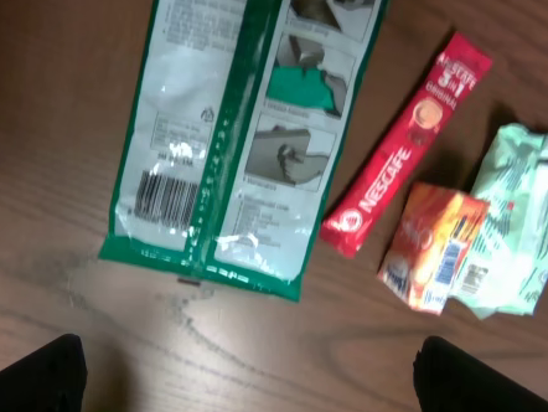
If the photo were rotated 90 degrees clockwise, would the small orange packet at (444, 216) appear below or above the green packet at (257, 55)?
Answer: Below.
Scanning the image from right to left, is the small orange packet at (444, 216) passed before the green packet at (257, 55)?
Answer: Yes.
